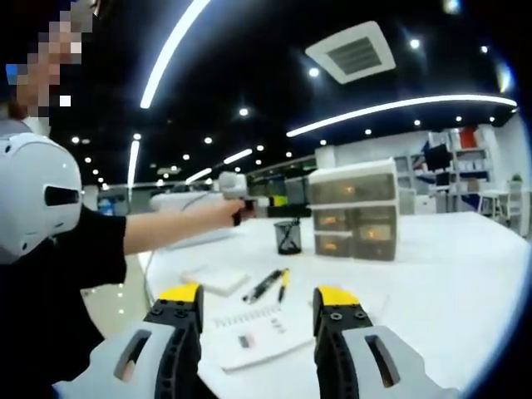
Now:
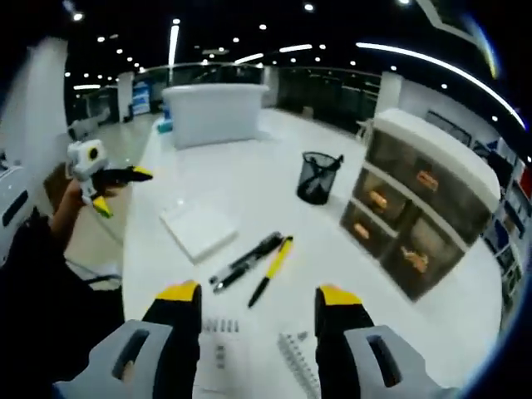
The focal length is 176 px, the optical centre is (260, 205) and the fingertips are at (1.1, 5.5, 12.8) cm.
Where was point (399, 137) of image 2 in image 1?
[327, 180]
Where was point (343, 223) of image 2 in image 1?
[317, 252]
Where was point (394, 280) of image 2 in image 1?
[369, 260]
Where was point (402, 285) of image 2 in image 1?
[377, 258]
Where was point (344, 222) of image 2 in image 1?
[318, 251]
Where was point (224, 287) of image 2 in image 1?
[256, 298]
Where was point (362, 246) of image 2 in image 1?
[337, 257]
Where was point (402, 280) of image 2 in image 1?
[375, 256]
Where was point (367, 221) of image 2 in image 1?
[331, 238]
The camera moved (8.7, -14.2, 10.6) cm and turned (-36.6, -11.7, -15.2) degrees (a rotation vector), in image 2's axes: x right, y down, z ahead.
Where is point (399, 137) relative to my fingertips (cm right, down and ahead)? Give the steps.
Same point in image 1: (327, 180)
Lens distortion: too large to triangulate
Depth by eye ≈ 17.2 cm
Right of the camera ≈ 19.0 cm
Down from the camera ≈ -9.3 cm
From the fingertips = (right, down, depth) − fingertips = (19.0, -9.3, 17.2) − (1.1, 5.5, 12.8) = (17.9, -14.8, 4.4) cm
Is that point where the fingertips would close? no
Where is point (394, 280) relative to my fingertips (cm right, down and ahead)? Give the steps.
Same point in image 1: (369, 260)
Lens distortion: large, but it has little effect on this depth
Without the rotation = (369, 260) rotated by (36.6, 11.7, 15.2) degrees = (414, 180)
Parallax in y = 180 − 280 = -100 px
Pixels from centre = 180 − 205 = -25 px
Depth = (focal length × move down − pixels from centre × move ahead) / parallax = (176 × (-14.2) − (-25) × 10.6) / (-100) = (-2499.2 − (-265)) / (-100) = -2234.2 / (-100) = 22.3 cm
Right of the camera ≈ 23.5 cm
Down from the camera ≈ 13.2 cm
From the fingertips = (right, down, depth) − fingertips = (23.5, 13.2, 22.3) − (1.1, 5.5, 12.8) = (22.4, 7.7, 9.5) cm
Is that point where the fingertips would close? no
